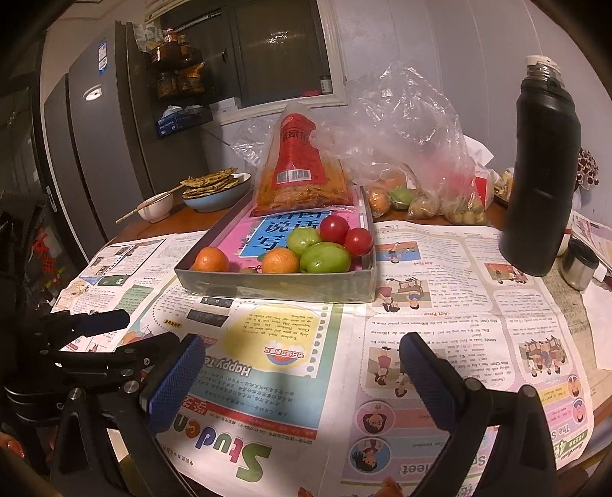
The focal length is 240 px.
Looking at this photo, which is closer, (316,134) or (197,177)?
(316,134)

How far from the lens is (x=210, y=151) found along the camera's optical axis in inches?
51.73

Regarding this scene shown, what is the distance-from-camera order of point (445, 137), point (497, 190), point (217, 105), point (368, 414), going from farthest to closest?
point (217, 105) > point (497, 190) > point (445, 137) > point (368, 414)

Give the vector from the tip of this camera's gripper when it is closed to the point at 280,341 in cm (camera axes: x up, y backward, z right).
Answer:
(-3.0, -7.4, -2.2)

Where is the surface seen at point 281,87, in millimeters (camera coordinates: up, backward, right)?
(1096, -1118, -138)

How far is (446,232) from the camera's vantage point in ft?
1.040

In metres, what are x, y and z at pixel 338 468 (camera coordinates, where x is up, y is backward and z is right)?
(-0.129, -0.108, 0.022)

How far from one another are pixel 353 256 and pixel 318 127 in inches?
13.21

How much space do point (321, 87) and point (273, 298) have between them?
139.6 cm

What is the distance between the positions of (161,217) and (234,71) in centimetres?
125.0

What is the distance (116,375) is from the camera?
8.0 cm

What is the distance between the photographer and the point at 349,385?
160mm

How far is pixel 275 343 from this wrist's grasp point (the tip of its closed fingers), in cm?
8.4

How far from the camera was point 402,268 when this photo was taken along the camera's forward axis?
0.853 ft

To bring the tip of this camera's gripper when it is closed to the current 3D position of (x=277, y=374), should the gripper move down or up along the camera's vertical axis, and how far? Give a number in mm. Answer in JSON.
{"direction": "down", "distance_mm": 50}

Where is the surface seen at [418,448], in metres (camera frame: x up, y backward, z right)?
(-0.121, -0.108, 0.076)

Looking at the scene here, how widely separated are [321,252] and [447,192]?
9.76 inches

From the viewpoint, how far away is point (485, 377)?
133 mm

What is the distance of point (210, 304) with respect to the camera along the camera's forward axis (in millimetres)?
255

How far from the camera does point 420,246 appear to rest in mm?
286

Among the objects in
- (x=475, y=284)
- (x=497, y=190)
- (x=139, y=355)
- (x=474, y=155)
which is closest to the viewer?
(x=139, y=355)

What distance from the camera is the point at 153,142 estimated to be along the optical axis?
83.3cm

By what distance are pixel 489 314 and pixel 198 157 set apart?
1.538 m

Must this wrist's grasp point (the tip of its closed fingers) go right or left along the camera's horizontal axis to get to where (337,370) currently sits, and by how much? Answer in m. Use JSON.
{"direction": "right", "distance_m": 0.026}

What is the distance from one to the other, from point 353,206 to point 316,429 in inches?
13.42

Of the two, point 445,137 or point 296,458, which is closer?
point 296,458

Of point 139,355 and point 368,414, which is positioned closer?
point 139,355
